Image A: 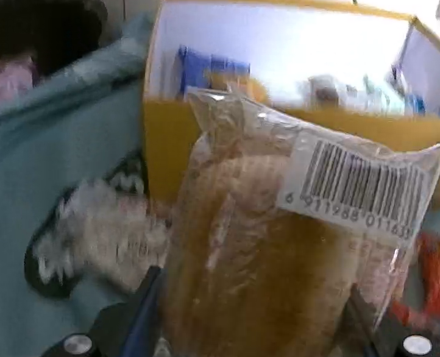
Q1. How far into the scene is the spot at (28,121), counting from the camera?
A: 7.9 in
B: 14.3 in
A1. B

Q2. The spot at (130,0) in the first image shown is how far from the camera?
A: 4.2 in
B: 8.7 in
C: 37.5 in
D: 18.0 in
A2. D

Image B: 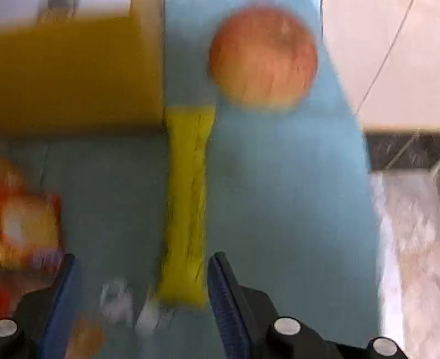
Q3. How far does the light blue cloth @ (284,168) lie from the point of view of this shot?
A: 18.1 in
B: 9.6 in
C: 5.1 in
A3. B

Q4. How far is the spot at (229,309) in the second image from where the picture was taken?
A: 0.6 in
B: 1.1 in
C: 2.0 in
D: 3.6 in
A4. D

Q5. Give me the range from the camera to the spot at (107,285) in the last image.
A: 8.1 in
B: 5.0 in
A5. A

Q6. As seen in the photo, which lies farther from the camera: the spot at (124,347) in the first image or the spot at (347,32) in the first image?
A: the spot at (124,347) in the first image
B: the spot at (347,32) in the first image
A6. B

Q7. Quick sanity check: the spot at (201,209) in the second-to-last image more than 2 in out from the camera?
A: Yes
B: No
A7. A

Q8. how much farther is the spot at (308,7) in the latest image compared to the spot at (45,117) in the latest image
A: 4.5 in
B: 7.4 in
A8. A

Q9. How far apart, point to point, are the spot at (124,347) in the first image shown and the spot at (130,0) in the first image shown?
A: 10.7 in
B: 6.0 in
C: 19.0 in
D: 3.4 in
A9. C

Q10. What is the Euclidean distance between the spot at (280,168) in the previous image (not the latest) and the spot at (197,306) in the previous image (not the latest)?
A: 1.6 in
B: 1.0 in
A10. A

